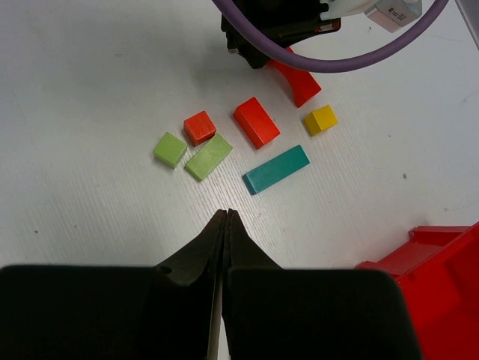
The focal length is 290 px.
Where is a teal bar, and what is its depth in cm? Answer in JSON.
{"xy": [276, 169], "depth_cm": 32.8}
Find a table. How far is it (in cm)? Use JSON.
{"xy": [90, 67], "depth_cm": 31.0}
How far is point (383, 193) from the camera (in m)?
0.367
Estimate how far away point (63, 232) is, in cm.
28.4
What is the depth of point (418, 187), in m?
0.380
